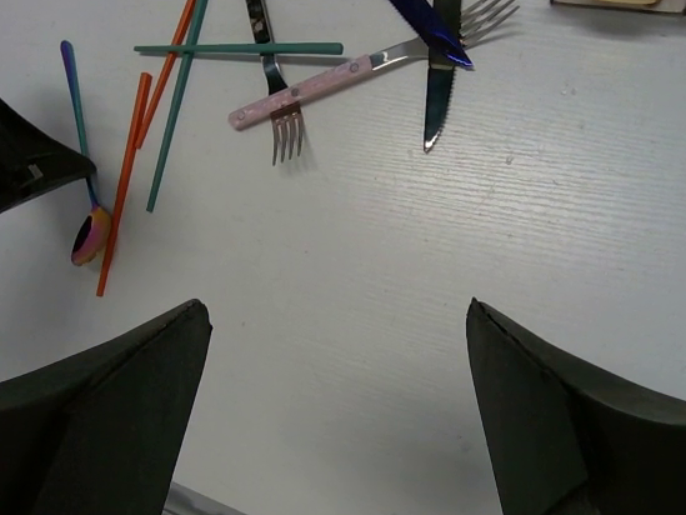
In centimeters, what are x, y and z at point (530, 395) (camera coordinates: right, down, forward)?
(3.7, 2.7, 9.5)

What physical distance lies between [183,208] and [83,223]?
0.10 metres

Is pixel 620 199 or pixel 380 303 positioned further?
pixel 380 303

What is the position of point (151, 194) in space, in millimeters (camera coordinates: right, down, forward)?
(-153, -51, 396)

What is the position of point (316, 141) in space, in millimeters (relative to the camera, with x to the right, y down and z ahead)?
(-19, -83, 354)

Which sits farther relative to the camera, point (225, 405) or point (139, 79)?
point (139, 79)

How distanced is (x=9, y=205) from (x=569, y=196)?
1.211 feet

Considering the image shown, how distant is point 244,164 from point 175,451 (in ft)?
0.91

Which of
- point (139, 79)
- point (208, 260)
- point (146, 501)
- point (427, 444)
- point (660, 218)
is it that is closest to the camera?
point (146, 501)

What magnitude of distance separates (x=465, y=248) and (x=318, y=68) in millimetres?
170

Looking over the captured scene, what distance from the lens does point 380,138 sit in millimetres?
338

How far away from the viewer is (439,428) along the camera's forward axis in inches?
12.37

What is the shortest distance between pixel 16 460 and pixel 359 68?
12.58 inches

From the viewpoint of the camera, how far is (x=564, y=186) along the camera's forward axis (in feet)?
0.98

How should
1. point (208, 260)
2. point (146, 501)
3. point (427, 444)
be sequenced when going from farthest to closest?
point (208, 260) → point (427, 444) → point (146, 501)

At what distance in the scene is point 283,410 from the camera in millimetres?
351

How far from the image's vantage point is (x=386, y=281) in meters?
0.33

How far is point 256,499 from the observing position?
35.4 centimetres

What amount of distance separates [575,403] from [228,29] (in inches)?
15.32

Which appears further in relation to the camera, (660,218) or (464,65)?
(464,65)

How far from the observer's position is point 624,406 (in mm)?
71

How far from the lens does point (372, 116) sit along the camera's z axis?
34.1cm

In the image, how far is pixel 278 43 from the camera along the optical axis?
1.168ft
